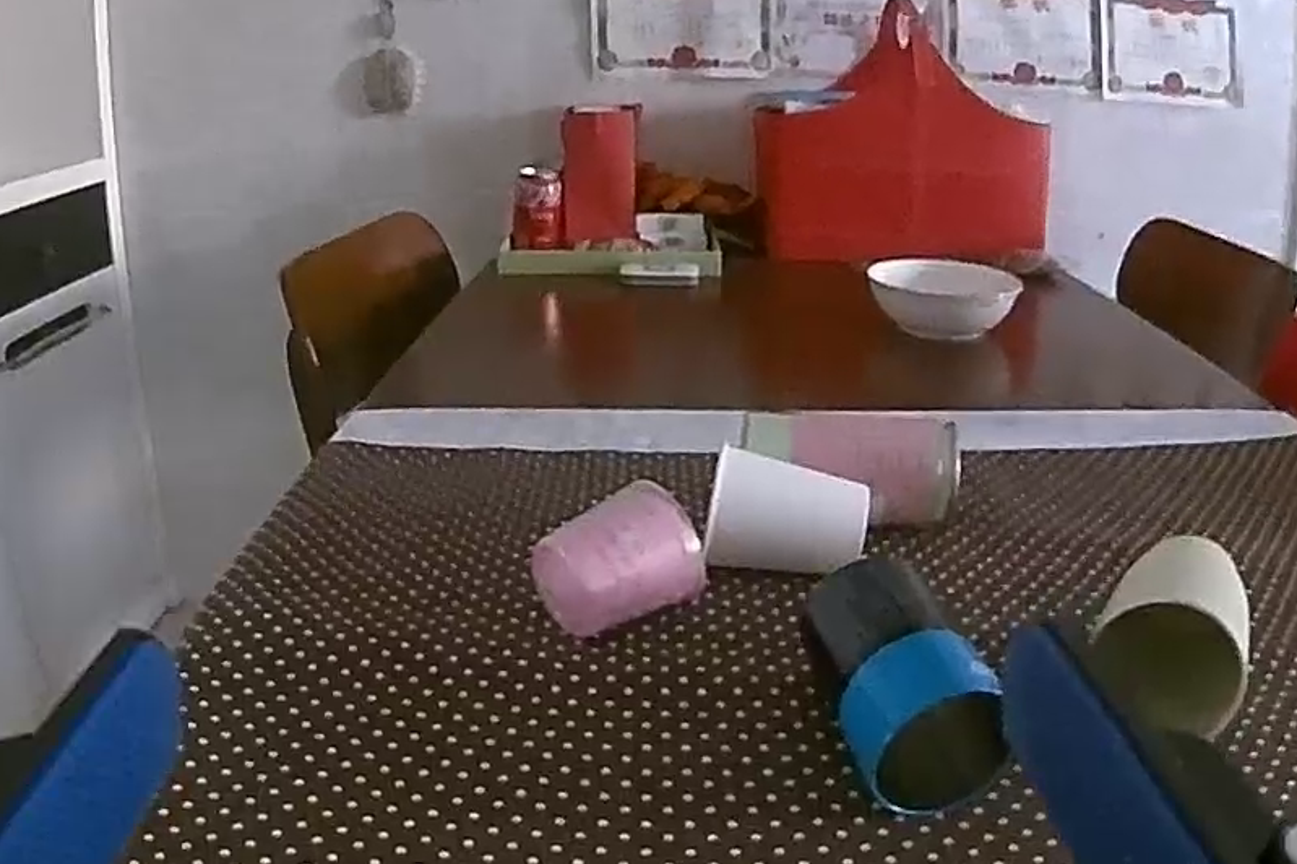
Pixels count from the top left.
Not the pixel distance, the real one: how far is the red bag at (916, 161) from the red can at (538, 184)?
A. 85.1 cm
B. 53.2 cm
B
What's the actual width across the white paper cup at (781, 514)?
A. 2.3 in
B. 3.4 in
A
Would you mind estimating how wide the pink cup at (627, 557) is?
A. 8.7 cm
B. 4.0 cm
A
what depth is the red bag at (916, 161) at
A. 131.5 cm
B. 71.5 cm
A
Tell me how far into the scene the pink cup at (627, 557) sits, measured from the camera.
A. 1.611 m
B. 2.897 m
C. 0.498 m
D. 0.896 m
C
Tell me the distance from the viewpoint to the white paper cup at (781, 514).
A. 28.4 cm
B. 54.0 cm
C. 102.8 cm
B
